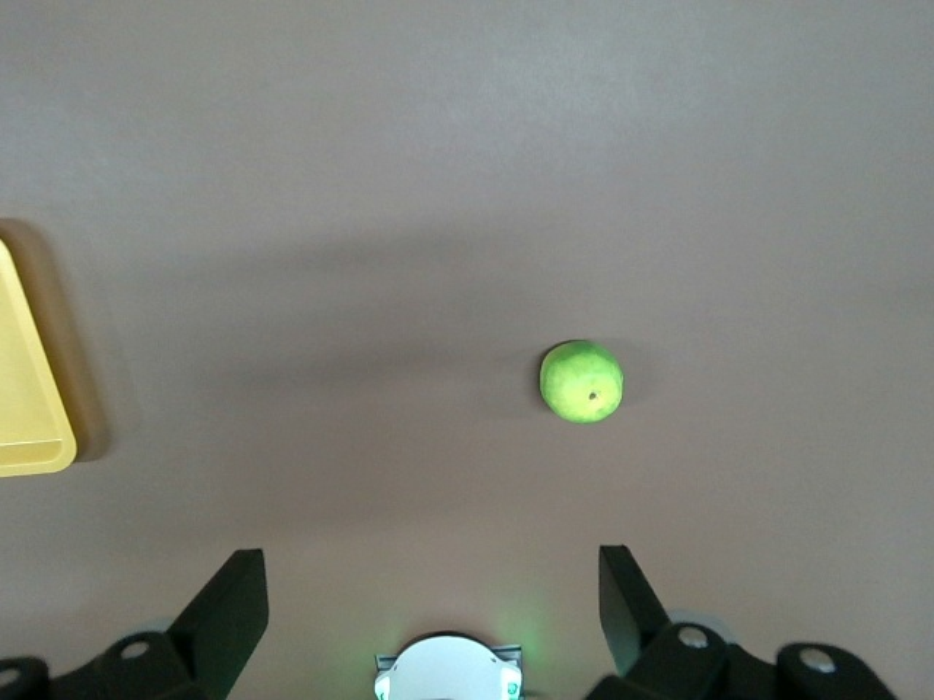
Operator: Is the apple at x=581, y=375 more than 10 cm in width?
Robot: no
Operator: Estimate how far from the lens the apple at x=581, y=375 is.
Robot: About 0.528 m from the camera.
